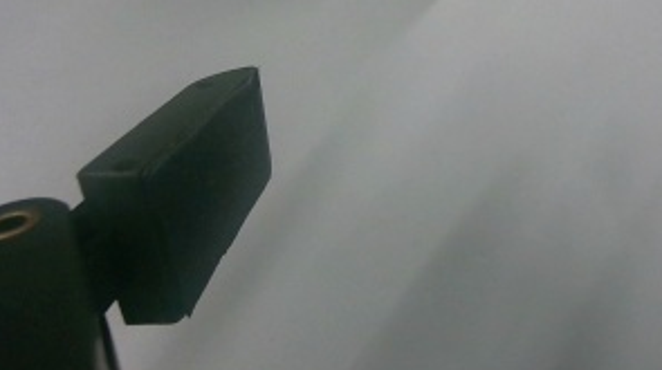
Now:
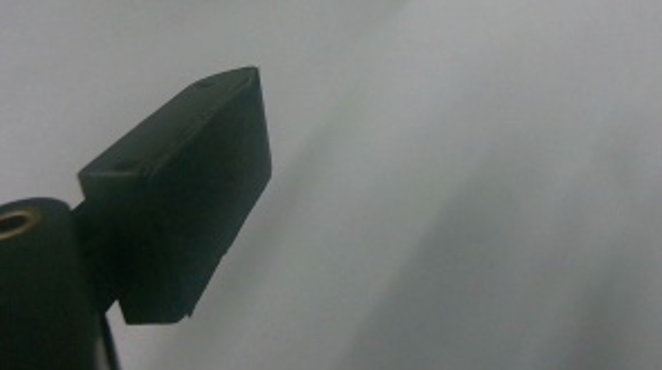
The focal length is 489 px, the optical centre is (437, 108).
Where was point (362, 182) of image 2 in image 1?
[367, 195]
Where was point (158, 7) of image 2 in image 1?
[173, 17]
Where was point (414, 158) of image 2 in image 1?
[418, 172]
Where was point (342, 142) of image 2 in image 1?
[348, 154]
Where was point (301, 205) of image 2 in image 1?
[306, 215]
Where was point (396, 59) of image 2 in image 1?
[404, 75]
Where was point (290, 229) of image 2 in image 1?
[294, 239]
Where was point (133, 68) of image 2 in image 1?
[146, 75]
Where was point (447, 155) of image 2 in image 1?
[452, 171]
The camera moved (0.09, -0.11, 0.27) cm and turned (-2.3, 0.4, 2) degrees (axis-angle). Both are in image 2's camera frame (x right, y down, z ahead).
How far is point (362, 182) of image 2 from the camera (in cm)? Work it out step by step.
In image 1: (367, 195)
Lens distortion: small
With the camera's turn undone = (367, 195) rotated by (2.3, -0.4, -2) degrees = (367, 177)
Shift in x = 367 − 362 = 5 px, too small to triangulate
Depth ≈ 14.4 cm
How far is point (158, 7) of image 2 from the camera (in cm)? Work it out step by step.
In image 1: (173, 17)
Lens distortion: small
With the camera's turn undone = (173, 17) rotated by (2.3, -0.4, -2) degrees = (163, 6)
Shift in x = 163 − 158 = 5 px, too small to triangulate
Depth ≈ 20.5 cm
